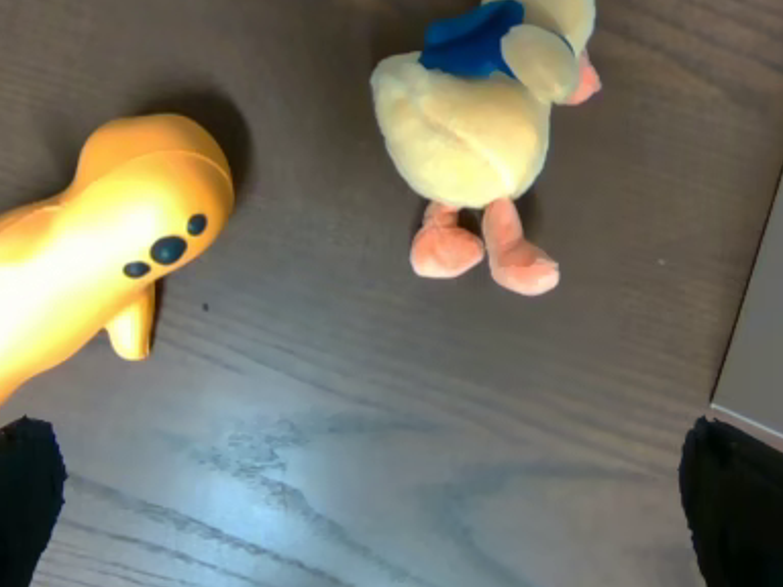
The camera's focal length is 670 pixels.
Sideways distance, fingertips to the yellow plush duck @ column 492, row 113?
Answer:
1.9 in right.
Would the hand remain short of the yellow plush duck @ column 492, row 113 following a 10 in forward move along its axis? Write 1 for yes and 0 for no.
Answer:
0
